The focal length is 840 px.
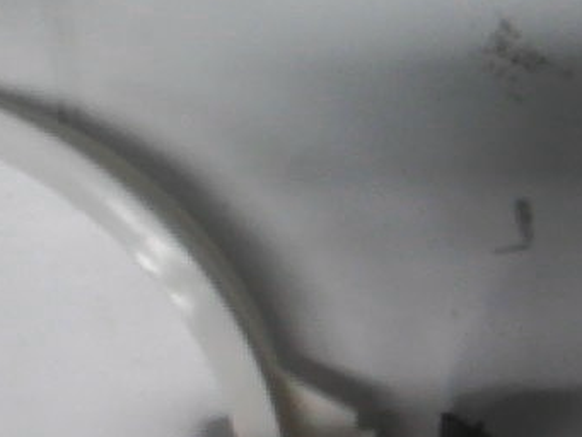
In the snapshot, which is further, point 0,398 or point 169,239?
point 0,398

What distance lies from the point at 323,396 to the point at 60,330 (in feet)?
0.144

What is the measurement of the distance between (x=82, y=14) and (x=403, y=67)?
0.050 m

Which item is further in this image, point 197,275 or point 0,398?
point 0,398

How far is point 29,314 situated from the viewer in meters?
0.135

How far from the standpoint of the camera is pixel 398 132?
0.131m

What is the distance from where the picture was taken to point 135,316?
5.29 inches

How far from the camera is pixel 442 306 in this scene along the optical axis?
0.433ft

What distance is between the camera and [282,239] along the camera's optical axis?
0.436 ft

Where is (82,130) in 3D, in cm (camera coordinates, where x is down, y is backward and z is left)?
(-1.4, -13.4, 3.2)

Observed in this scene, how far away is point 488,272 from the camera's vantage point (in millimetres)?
132

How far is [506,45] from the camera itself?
0.130 meters

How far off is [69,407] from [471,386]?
0.213ft

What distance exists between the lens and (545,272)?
13.1 centimetres

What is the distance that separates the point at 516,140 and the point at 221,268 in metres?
0.050

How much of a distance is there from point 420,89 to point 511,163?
1.8 cm

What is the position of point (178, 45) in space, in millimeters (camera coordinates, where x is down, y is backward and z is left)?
(-27, -132, 17)

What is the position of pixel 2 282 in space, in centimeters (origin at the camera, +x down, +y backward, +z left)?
(1.0, -13.5, 4.6)

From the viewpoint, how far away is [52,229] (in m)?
0.135

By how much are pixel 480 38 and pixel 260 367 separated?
60mm
